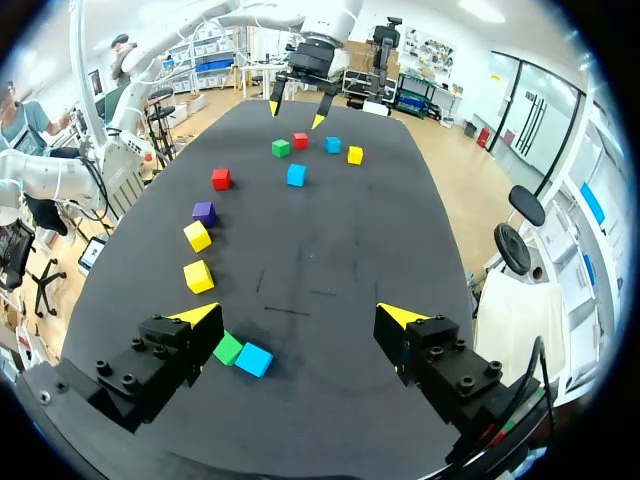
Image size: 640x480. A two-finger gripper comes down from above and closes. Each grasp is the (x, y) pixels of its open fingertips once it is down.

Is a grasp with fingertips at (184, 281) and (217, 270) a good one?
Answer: Yes

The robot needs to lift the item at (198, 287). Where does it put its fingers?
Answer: [[185, 287], [218, 274]]

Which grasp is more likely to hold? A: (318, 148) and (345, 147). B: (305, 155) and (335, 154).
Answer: A

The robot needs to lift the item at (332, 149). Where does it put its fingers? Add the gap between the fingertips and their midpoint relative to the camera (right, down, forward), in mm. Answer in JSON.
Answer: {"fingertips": [[322, 148], [342, 147]], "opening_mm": 54, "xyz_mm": [65, -212, 497]}

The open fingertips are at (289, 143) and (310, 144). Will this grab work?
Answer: Yes

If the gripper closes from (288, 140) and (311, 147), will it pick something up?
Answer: Yes

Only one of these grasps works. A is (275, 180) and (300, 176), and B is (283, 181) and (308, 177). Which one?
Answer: B

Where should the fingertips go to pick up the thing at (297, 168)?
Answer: [[283, 176], [309, 181]]

